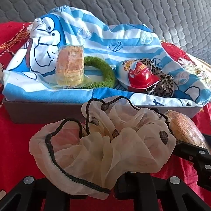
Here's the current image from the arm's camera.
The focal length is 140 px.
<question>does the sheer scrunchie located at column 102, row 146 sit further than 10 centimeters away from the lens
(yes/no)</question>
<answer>no</answer>
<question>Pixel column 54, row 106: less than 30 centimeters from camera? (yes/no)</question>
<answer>yes</answer>
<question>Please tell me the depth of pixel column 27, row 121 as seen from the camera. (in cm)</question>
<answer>The depth at pixel column 27, row 121 is 13.9 centimeters.</answer>
